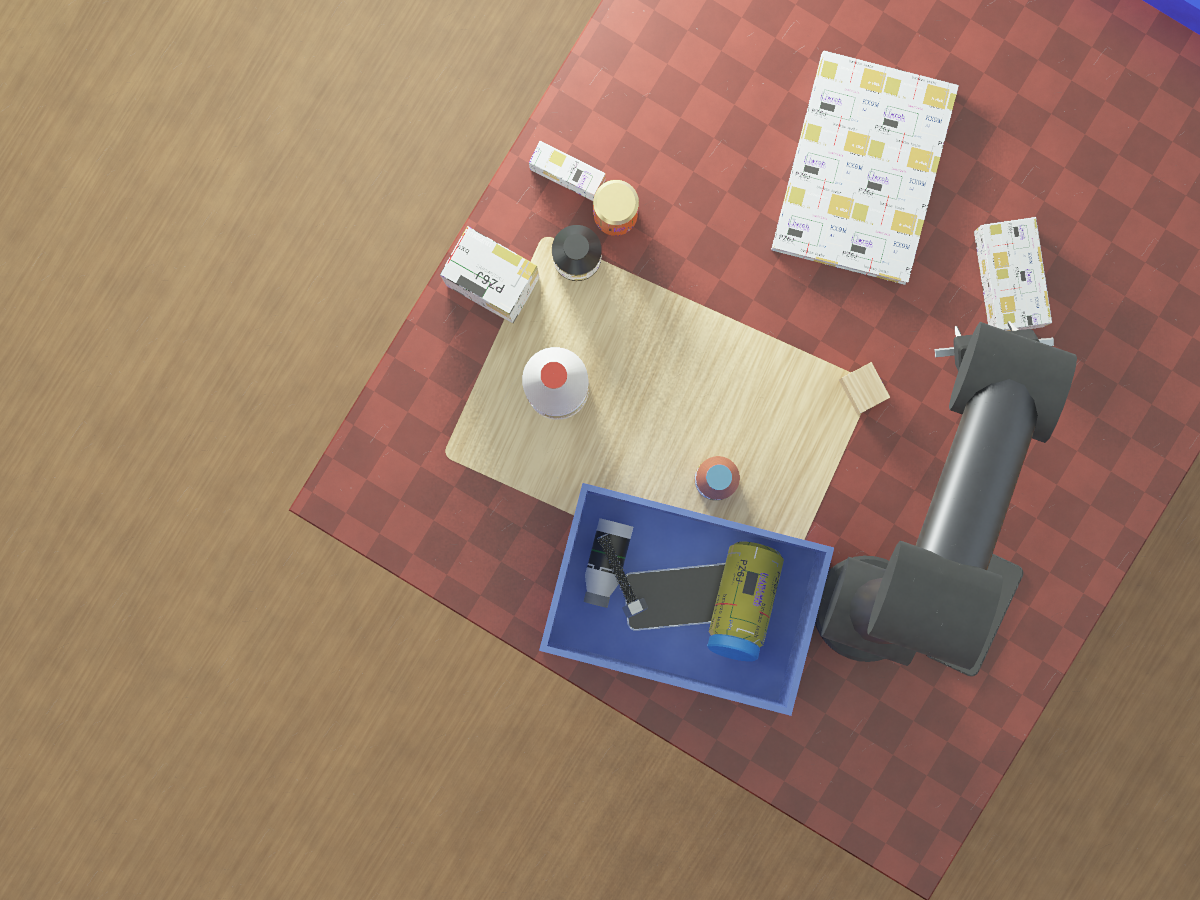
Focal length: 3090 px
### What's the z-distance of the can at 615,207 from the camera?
I'd say 11.8 feet.

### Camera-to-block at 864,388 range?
12.1 feet or so.

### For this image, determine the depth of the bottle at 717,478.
About 11.9 feet.

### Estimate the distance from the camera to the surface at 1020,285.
It's roughly 12.0 feet from the lens.

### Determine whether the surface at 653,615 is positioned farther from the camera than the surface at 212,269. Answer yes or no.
no

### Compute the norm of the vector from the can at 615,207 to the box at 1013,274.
About 1.6 feet apart.

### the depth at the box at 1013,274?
I'd estimate 12.0 feet.

